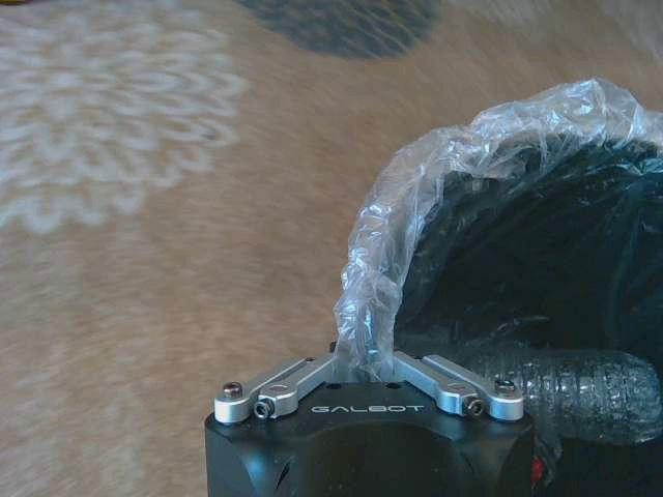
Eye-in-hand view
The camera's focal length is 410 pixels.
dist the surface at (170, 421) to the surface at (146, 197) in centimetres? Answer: 25.3
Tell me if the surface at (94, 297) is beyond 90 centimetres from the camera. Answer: No.
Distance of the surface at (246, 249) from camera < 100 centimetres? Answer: Yes.
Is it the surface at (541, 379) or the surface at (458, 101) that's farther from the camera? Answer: surface at (458, 101)
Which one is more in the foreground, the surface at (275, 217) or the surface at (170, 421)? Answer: surface at (170, 421)
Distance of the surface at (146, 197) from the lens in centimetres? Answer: 47.7
